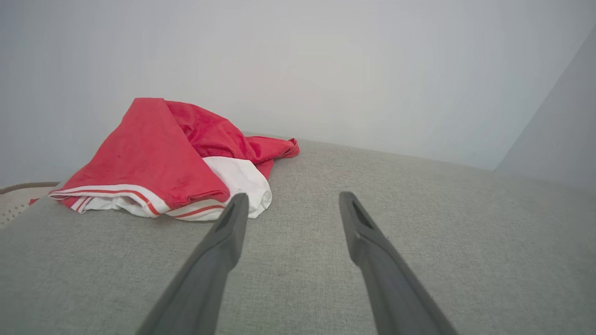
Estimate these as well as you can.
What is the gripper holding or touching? The gripper is open and isn't holding anything.
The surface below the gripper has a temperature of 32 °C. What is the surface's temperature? 32 °C
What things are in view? There is a crumpled red and white garment on a grey surface, part of a pale object with a brown rim at the left edge, pale walls behind, and two dark gripper fingers.
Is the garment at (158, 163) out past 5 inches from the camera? yes
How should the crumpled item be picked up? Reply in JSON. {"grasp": "pinch a raised fold", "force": "gentle but firm", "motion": "lift slowly so it can hang freely"}
